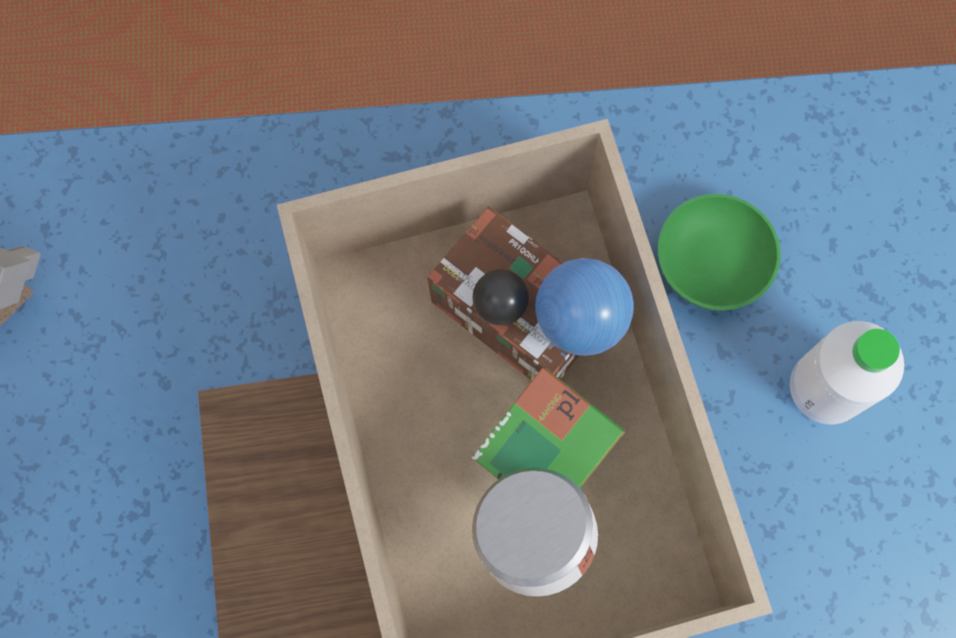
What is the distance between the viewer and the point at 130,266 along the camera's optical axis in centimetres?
98.1

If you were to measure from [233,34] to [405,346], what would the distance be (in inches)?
43.65

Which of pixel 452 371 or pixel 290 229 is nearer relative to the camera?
pixel 290 229

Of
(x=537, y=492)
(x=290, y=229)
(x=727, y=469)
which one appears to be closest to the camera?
(x=537, y=492)

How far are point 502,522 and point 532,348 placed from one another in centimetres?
14.7

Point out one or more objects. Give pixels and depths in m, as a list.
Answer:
- bowl (718,252): 0.974 m
- ball (584,306): 0.815 m

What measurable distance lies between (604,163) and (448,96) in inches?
39.57

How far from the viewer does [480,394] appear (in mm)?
942

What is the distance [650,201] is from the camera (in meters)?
0.99

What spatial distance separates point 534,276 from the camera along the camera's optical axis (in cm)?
89.5

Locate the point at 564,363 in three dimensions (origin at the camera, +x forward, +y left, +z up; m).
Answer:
(0.888, -0.067, -0.034)

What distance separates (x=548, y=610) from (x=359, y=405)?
0.22 meters

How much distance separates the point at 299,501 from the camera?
92.4 cm

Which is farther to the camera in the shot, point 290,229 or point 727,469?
point 727,469

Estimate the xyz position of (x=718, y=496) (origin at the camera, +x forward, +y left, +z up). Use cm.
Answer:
(80.7, -16.9, -12.5)

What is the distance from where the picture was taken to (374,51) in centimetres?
187.7

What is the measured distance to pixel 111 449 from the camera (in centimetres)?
93.9

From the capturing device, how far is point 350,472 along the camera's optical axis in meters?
0.81
